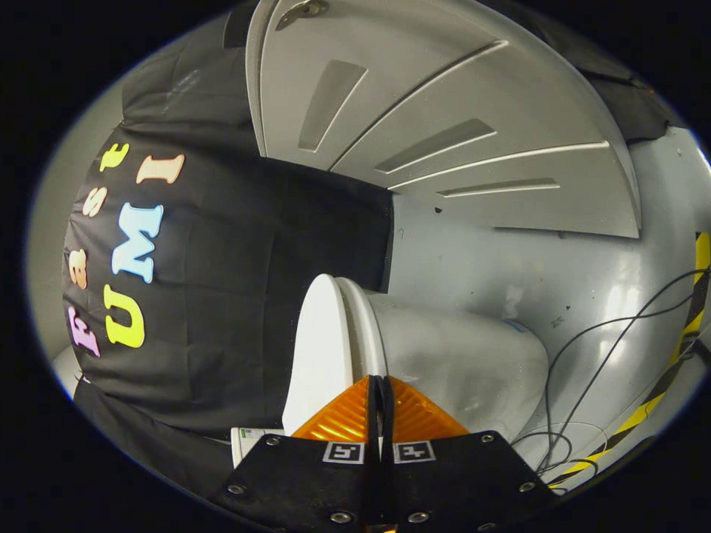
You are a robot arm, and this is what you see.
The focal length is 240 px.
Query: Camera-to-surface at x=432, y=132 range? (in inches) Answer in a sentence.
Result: I'd estimate 7.6 inches.
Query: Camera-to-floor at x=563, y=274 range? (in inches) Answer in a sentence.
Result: I'd estimate 14.5 inches.
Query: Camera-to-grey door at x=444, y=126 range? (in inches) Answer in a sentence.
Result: I'd estimate 6.9 inches.
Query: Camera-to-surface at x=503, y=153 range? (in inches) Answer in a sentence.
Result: I'd estimate 7.1 inches.
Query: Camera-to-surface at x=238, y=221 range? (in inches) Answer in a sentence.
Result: I'd estimate 38.6 inches.
